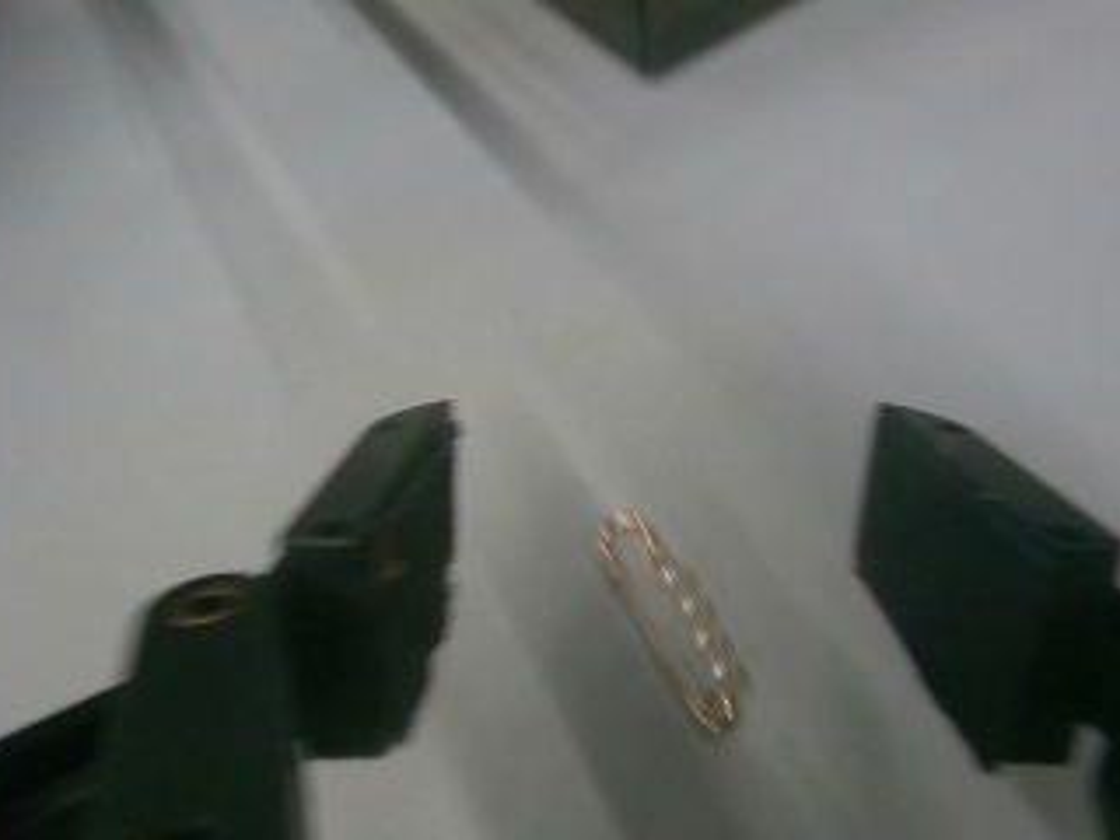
The longest side of the safety pin is approximately 4 centimeters.
